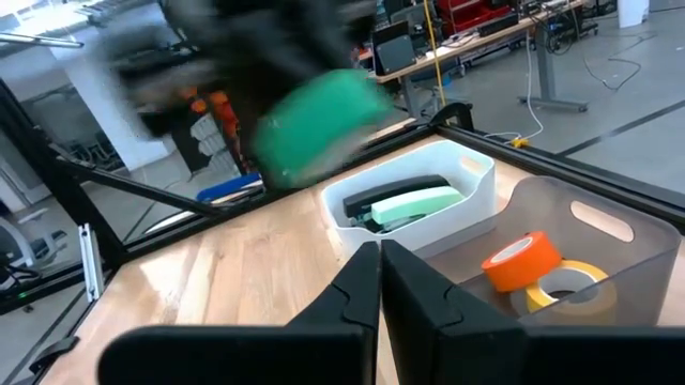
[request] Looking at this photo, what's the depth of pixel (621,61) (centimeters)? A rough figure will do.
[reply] Pixel (621,61) sits about 339 cm away.
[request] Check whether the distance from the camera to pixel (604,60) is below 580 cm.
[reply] yep
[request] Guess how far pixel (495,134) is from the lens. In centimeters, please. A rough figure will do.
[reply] Roughly 284 cm from the viewpoint.
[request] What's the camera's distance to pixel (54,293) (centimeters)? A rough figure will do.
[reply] Maybe 74 cm.
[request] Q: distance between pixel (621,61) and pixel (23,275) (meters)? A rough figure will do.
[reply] Estimated: 4.57 m.
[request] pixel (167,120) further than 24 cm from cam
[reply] nope
